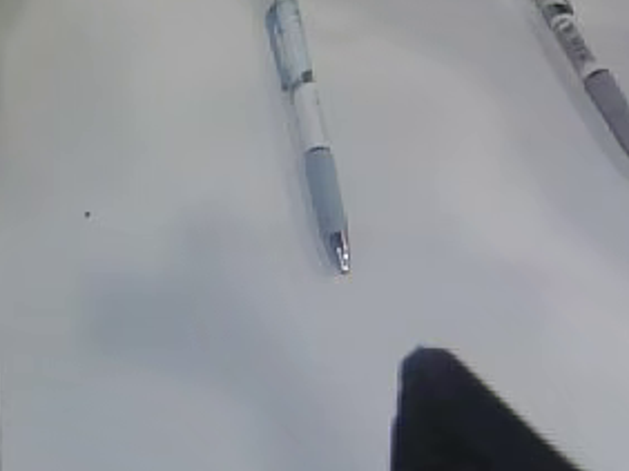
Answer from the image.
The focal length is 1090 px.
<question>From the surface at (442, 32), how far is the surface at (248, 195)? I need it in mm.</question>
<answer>135</answer>
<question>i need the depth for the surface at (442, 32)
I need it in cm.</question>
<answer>52.1</answer>
